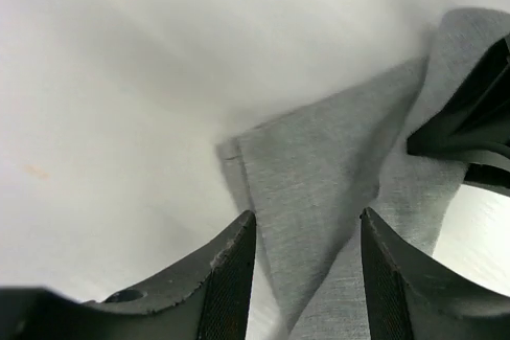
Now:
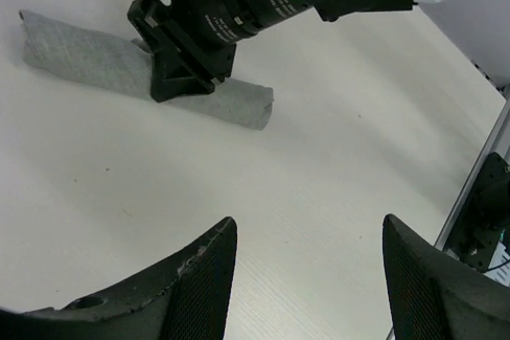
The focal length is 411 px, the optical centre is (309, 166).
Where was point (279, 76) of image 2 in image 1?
out of view
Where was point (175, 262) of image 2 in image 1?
on the gripper
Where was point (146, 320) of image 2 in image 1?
on the gripper
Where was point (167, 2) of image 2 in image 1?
moved
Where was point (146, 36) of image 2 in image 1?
moved
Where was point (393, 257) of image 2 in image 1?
on the gripper
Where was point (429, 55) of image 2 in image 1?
out of view
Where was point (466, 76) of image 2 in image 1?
out of view
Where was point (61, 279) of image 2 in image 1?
out of view
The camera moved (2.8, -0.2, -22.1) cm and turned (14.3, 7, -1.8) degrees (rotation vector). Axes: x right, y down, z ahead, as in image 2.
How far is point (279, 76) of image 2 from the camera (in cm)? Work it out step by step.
In image 1: out of view, so can't triangulate
Depth ≈ 52.4 cm
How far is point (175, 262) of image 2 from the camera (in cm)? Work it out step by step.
In image 1: it moves with the camera, so can't triangulate
Depth ≈ 9.7 cm
